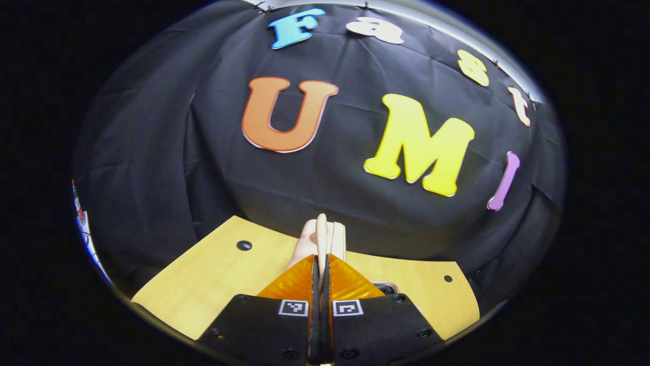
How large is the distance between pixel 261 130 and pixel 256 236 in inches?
16.27

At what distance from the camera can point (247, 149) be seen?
1.670 ft

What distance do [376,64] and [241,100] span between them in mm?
482

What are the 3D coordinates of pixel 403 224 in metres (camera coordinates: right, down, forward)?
(0.268, 0.158, 0.508)

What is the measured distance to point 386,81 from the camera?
0.400m

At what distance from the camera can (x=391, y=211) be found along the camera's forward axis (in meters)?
0.498

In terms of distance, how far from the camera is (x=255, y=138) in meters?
0.494

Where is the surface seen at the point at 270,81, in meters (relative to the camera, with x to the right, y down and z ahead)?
(-0.185, -0.397, 0.447)

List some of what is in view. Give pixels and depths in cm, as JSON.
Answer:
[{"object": "table", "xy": [217, 277], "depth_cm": 29.8}]

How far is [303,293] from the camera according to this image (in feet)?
0.250

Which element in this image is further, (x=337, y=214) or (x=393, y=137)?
(x=337, y=214)

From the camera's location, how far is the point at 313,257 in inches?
5.12

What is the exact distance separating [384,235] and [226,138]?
68.4 centimetres

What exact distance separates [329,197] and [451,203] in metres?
0.437

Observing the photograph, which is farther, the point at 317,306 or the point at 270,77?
the point at 270,77

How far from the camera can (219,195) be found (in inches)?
23.68

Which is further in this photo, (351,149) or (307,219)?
(307,219)

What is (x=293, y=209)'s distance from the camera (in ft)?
1.804
